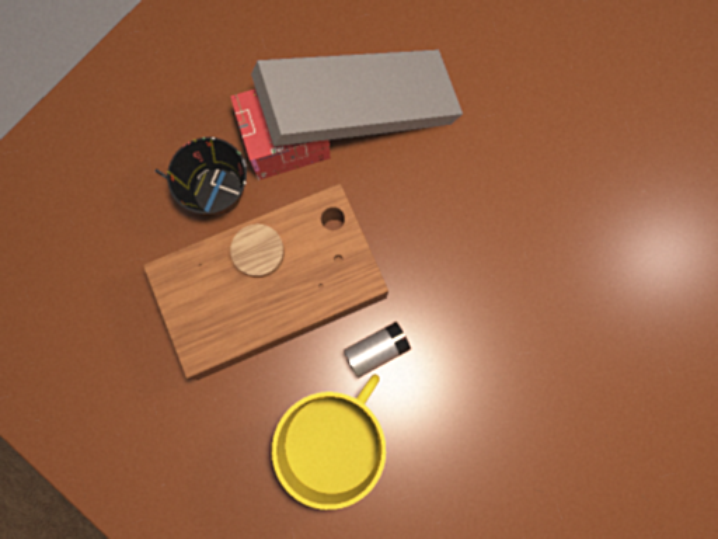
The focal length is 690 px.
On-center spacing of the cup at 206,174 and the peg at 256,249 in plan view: 0.092 metres
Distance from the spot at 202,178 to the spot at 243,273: 0.132 metres
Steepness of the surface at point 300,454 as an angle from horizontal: 0 deg
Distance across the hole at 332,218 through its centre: 0.024 metres
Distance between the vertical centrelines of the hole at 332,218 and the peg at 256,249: 0.080 metres
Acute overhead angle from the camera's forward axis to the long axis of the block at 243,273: 65 deg
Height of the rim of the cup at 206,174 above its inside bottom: 0.054 metres
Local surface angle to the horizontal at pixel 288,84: 24 deg
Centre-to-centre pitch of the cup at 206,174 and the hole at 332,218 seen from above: 0.131 metres
